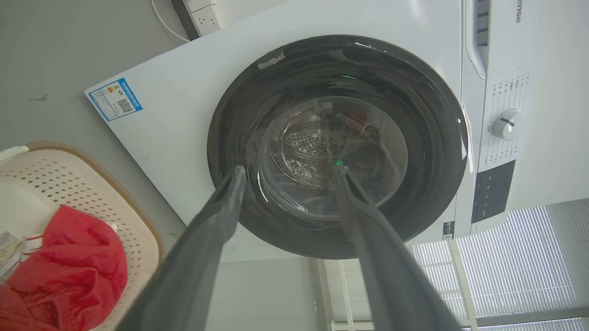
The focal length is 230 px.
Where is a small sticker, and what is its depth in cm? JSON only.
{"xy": [113, 98], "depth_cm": 48.1}
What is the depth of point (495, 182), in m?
0.511
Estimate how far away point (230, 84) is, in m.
0.412
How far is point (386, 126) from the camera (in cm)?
42.8
